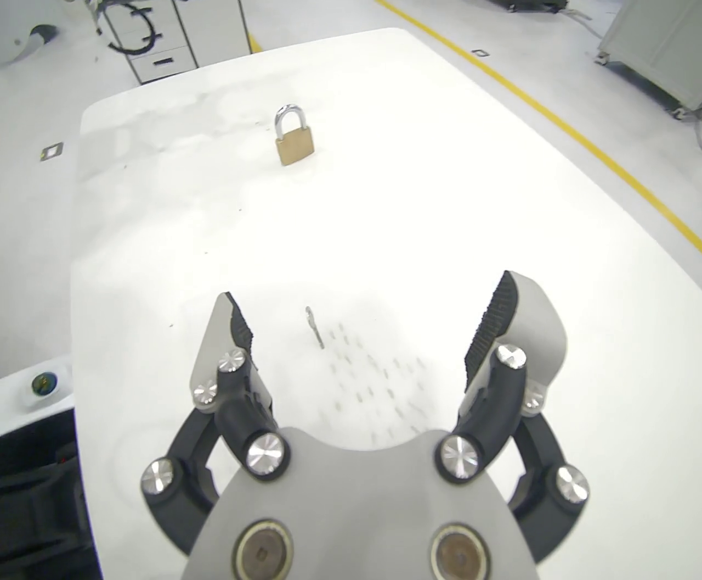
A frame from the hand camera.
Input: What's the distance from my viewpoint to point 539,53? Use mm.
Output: 2147 mm
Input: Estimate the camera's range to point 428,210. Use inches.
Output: 11.4 in
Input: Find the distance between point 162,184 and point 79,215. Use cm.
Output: 10.5 cm
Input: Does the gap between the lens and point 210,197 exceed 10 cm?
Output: Yes
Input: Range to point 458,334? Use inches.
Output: 8.8 in
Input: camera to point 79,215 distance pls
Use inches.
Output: 11.2 in
